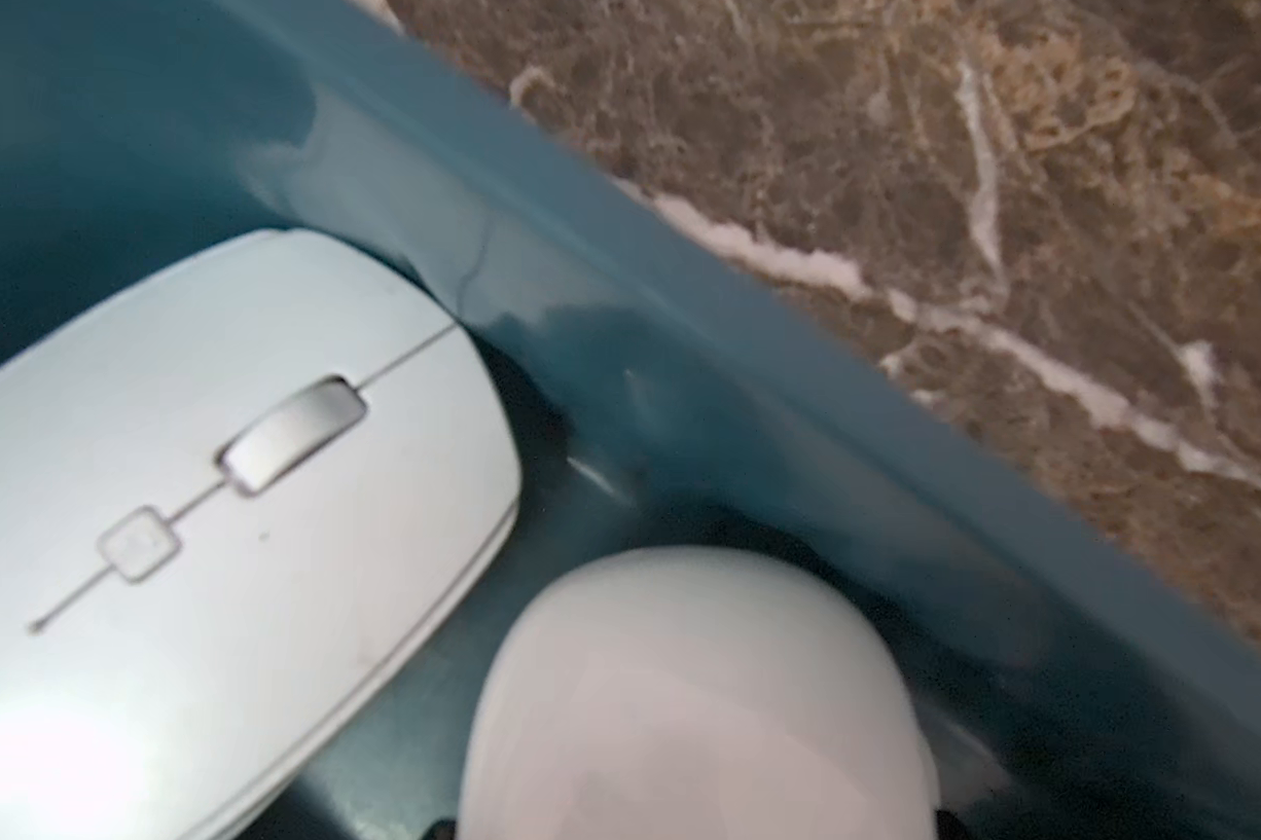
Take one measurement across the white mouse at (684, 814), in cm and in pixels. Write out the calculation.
Physical size: about 5.3 cm
Endpoints: (458, 814), (934, 814)
Size in pixels = 934 - 458 = 476 px
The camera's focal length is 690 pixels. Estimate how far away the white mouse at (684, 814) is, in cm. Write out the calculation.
Distance from the camera = focal length * physical size / size in pixels = 690 * 5.3 / 476 = 7.7 cm
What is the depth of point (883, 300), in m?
0.119
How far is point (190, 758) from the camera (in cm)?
8.1
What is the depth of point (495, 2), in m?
0.115
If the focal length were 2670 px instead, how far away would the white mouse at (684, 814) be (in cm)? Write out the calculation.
Distance from the camera = focal length * physical size / size in pixels = 2670 * 5.3 / 476 = 29.7 cm
